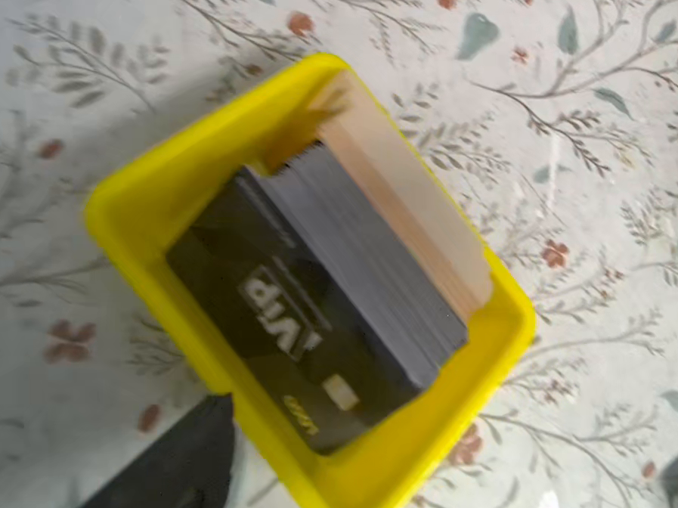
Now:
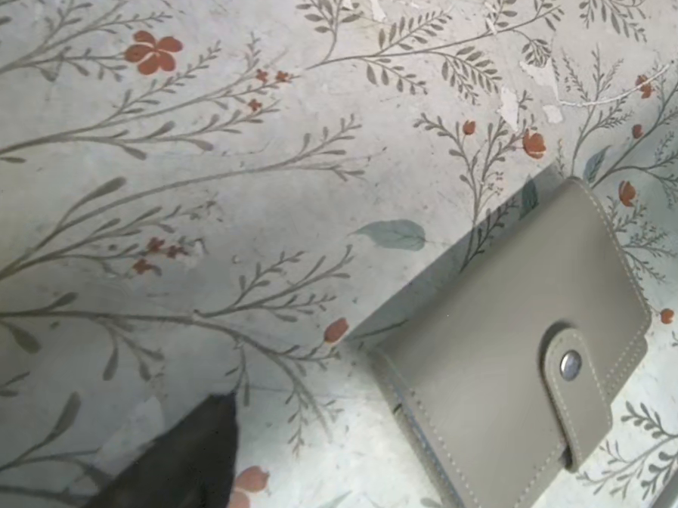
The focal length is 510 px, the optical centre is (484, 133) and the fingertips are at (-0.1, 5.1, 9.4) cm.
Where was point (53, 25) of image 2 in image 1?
[510, 233]
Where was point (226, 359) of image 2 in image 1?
[589, 474]
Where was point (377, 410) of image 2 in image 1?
out of view
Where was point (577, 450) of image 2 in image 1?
out of view
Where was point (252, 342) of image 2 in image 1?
[602, 466]
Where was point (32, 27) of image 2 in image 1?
[502, 234]
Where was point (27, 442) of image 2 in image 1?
[495, 504]
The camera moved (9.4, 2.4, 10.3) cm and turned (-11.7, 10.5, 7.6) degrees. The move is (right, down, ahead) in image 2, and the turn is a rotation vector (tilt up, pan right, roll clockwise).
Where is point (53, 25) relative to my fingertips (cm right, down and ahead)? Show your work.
Match in image 1: (510, 233)
Lens distortion: small
With the camera's turn undone = (510, 233) rotated by (11.7, -10.5, -7.6) degrees = (422, 130)
Shift in x = 422 - 53 = 369 px
Pixels from centre = 422 - 484 = -62 px
Depth = (focal length × move right - pixels from centre × move ahead) / shift = (510 × 9.4 - (-62) × 10.3) / 369 = (4794 - (-638.6)) / 369 = 5432.6 / 369 = 14.7 cm
Right of the camera ≈ -12.5 cm
Down from the camera ≈ -2.9 cm
From the fingertips = (right, down, depth) - fingertips = (-12.5, -2.9, 14.7) - (-0.1, 5.1, 9.4) = (-12.4, -8.0, 5.3) cm
Between the fingers? no
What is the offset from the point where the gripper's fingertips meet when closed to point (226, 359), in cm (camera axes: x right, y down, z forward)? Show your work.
Match in image 1: (589, 474)
Lens distortion: small
With the camera's turn undone = (589, 474) rotated by (11.7, -10.5, -7.6) degrees = (521, 325)
Shift in x = 521 - 226 = 295 px
Pixels from centre = 521 - 484 = 37 px
Depth = (focal length × move right - pixels from centre × move ahead) / shift = (510 × 9.4 - 37 × 10.3) / 295 = (4794 - 381.1) / 295 = 4412.9 / 295 = 15.0 cm
Right of the camera ≈ -7.6 cm
Down from the camera ≈ 6.2 cm
From the fingertips = (right, down, depth) - fingertips = (-7.6, 6.2, 15.0) - (-0.1, 5.1, 9.4) = (-7.5, 1.1, 5.6) cm
Between the fingers? no
